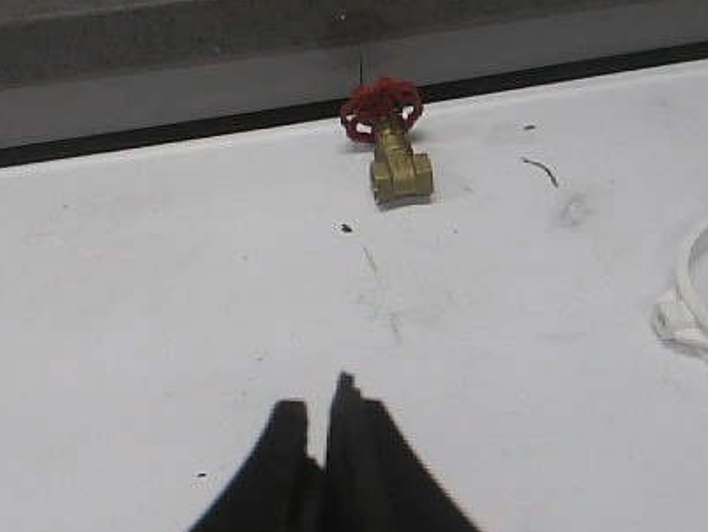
In the actual world, pixel x=67, y=69 is how far from the brass valve at x=392, y=161? A rough figure will do.
0.20 m.
From where the camera sits, does pixel x=560, y=50 lie nearer than the brass valve at x=392, y=161? Write 1 for yes and 0 for no.
0
For this image, determine the depth of pixel x=67, y=69. A rough figure will do.
0.52 m.
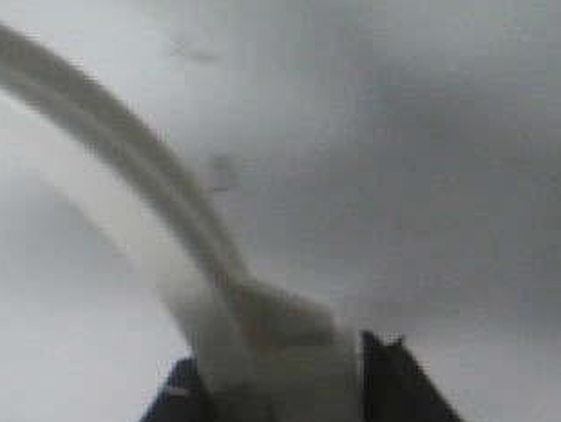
In the actual world, pixel x=84, y=158 is how far from pixel x=283, y=299? A rough figure will do.
0.03 m.
From where the camera sits, does pixel x=514, y=330 lie nearer than pixel x=84, y=158? Write 1 for yes and 0 for no.
0
For this image, determine the depth of pixel x=518, y=33. A rough figure will do.
0.18 m.
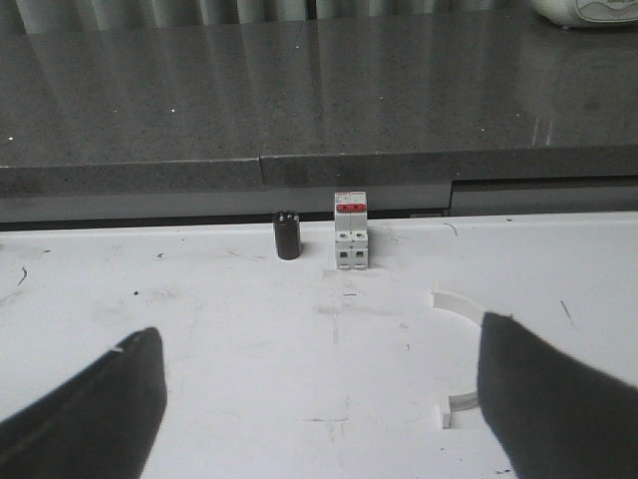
In the actual world, the breaker at x=350, y=231 is how far from pixel x=114, y=285? A rough figure will do.
0.27 m.
From where the camera sits, does pixel x=261, y=367 lie nearer than the breaker at x=350, y=231? Write 1 for yes and 0 for no.
1
For this image, determine the depth of pixel x=606, y=213. A rough figure will do.
0.59 m.
